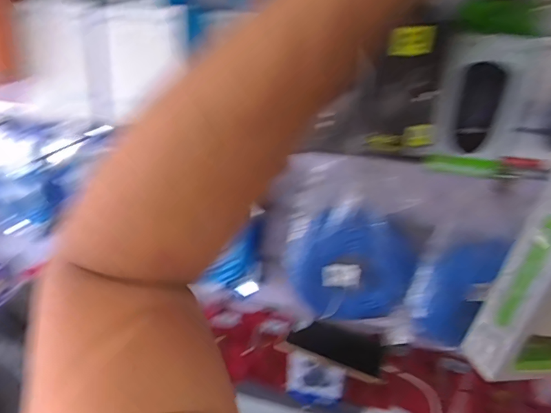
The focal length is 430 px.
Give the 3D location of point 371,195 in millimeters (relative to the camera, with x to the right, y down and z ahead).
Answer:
(127, -14, 564)

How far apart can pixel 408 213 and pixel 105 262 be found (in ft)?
1.418

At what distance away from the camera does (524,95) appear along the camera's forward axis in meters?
0.446

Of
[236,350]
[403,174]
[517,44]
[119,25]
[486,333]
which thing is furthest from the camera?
[236,350]

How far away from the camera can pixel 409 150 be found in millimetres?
481

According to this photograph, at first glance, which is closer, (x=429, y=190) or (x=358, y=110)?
(x=358, y=110)

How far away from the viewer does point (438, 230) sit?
1.831ft

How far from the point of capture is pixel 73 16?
0.464 metres

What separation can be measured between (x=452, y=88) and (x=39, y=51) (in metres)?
0.459

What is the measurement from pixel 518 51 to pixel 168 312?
42.4 cm

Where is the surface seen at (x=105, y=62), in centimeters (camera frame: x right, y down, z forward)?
(-19.3, -16.4, 49.0)

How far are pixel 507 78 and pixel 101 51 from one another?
0.439m

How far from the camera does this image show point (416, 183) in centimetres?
53.6

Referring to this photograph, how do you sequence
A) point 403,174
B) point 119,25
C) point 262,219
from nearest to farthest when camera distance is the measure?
point 119,25, point 403,174, point 262,219

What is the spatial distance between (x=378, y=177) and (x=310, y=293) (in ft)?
0.687

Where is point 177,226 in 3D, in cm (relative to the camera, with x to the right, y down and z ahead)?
(-4.6, 0.9, 20.3)

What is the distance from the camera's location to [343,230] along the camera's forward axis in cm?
58.6

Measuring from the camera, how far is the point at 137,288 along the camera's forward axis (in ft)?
0.703

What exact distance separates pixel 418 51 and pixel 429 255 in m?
0.266

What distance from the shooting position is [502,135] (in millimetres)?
474

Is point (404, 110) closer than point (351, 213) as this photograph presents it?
Yes

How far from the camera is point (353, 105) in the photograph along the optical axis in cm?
46.6

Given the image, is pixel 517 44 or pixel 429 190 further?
pixel 429 190
